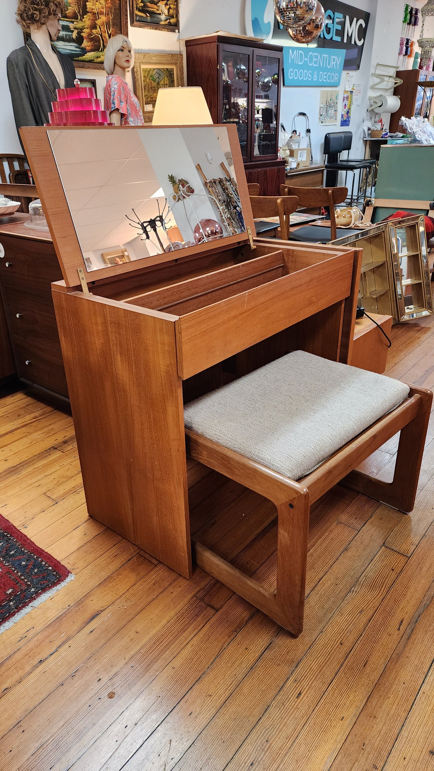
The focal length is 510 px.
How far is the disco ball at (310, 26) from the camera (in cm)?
337.1
